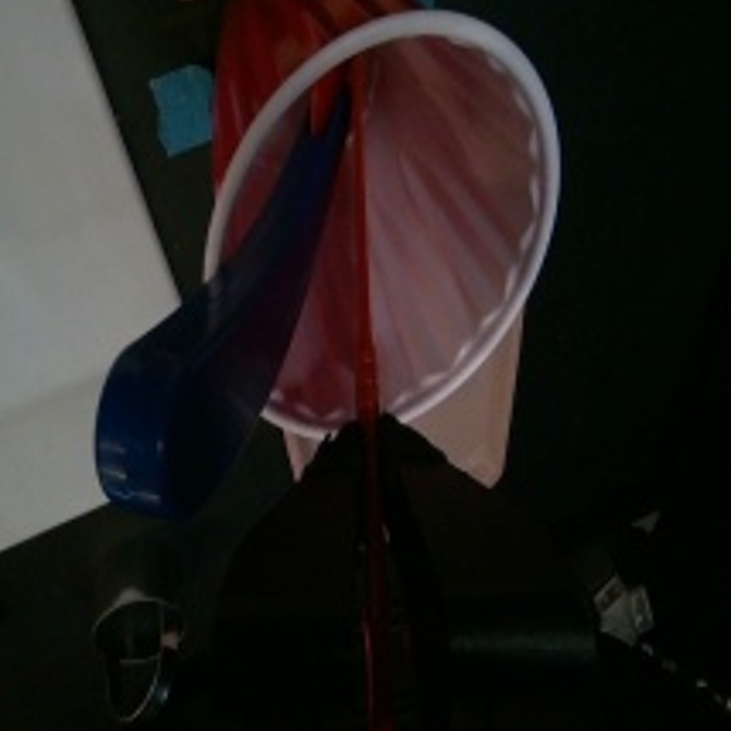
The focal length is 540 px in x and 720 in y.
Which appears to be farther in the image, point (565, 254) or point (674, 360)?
point (674, 360)

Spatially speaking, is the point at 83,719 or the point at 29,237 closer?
the point at 29,237

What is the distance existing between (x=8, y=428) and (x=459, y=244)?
23.5 centimetres

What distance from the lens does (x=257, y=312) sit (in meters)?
0.113

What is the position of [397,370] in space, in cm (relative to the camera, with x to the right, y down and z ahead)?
(1.1, 0.1, 18.9)

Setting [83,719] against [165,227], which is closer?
[165,227]

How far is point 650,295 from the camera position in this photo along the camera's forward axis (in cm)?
38.9

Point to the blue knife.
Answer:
(210,360)

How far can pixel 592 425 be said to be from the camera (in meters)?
0.455

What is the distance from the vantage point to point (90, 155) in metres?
0.212

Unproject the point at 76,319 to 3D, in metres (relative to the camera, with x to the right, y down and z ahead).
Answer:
(-0.136, -0.016, 0.246)

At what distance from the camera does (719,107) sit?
12.55 inches

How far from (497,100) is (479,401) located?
247 mm

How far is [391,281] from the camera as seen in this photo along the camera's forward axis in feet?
0.639

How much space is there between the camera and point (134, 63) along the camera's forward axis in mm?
202

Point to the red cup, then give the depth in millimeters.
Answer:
(415, 223), 193 millimeters

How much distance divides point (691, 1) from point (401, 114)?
18.8 cm

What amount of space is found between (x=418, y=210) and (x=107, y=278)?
0.147 meters

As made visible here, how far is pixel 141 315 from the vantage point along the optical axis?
257 mm
